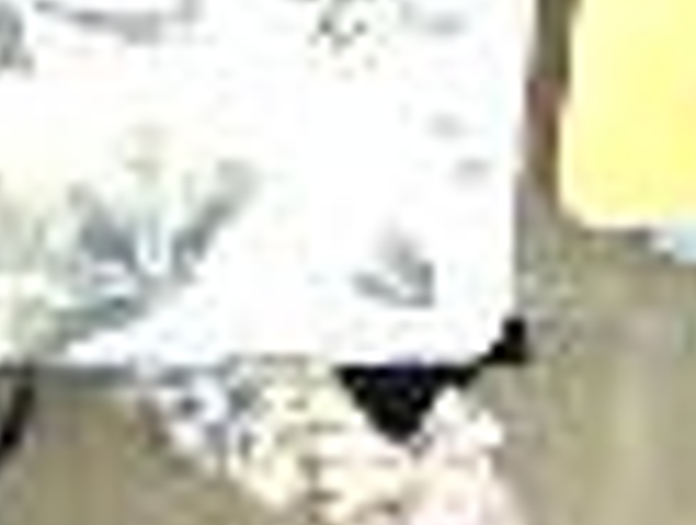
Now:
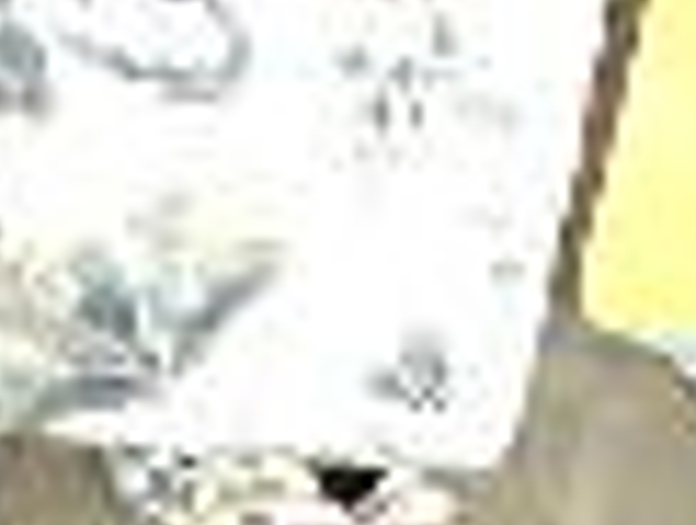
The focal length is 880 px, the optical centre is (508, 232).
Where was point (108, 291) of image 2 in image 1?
[103, 223]
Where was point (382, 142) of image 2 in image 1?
[335, 60]
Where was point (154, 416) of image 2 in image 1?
[156, 331]
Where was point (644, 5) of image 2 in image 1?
out of view
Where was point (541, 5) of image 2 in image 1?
out of view
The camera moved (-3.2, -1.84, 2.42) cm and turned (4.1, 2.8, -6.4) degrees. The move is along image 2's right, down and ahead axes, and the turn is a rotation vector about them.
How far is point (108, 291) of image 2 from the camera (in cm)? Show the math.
Same point in image 1: (103, 223)
Lens distortion: too large to triangulate
Depth ≈ 27.7 cm
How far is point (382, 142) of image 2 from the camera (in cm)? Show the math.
Same point in image 1: (335, 60)
Lens distortion: small
Corrected for the turn = (335, 60) rotated by (-4.1, -2.8, 6.4) degrees = (309, 103)
Shift in x = 309 − 382 = -73 px
Pixels from centre = 309 − 508 = -199 px
Depth = (focal length × move right − pixels from centre × move ahead) ÷ shift = (880 × (-3.2) − (-199) × 2.42) ÷ (-73) = (-2816 − (-481.58)) ÷ (-73) = -2334.42 ÷ (-73) = 32.0 cm
